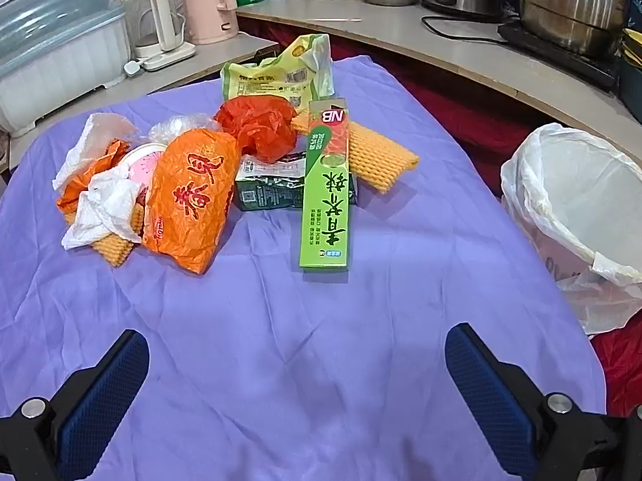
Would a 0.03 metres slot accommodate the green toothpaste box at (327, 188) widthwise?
No
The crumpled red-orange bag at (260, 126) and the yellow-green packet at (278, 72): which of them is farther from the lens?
yellow-green packet
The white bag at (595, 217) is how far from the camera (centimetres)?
42.2
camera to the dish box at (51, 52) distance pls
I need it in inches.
23.4
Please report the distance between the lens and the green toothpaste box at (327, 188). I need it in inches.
12.2
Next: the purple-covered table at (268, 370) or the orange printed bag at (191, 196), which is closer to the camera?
purple-covered table
